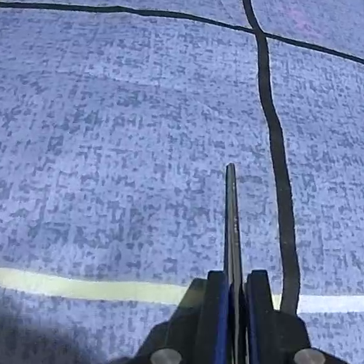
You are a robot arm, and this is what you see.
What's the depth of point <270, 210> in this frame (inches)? approx. 5.8 inches
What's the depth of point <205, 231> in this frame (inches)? approx. 5.4 inches
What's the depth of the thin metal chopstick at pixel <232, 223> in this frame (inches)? approx. 5.6 inches
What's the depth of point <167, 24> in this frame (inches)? approx. 8.1 inches
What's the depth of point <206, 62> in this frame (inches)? approx. 7.6 inches
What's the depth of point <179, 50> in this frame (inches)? approx. 7.6 inches
